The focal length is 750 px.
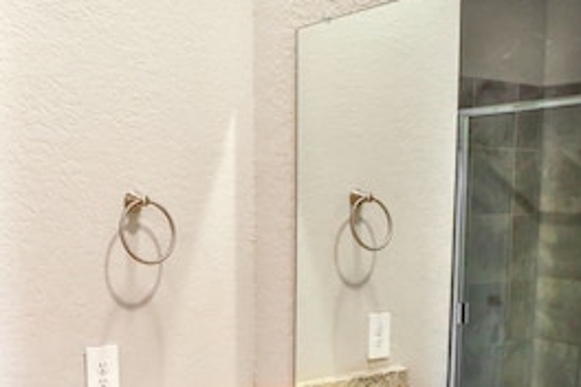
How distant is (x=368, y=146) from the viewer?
72.7 inches

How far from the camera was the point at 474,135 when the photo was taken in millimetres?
1668

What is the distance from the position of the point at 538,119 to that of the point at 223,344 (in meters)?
0.90

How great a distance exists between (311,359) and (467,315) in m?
0.42

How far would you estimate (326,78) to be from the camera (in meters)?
1.89

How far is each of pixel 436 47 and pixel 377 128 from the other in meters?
0.22

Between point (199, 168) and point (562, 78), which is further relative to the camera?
point (199, 168)

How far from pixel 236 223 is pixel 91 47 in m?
0.58

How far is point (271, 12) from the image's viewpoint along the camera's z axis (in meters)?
1.99

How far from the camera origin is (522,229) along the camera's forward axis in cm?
156

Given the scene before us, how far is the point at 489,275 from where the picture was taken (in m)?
1.62

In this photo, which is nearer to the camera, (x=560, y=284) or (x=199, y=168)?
(x=560, y=284)

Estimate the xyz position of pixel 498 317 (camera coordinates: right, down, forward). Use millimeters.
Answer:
(403, 254, 1601)

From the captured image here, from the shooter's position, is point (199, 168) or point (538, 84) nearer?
point (538, 84)

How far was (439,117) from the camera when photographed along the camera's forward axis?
1.74 meters

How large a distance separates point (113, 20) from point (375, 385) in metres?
1.04

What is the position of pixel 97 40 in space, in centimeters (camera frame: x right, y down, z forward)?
(-44, -35, 174)

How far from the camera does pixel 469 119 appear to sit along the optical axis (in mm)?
1681

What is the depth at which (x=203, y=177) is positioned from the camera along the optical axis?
1921 millimetres

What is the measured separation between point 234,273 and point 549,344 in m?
0.78

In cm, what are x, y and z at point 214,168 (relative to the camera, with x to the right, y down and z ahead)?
(-20, -6, 195)
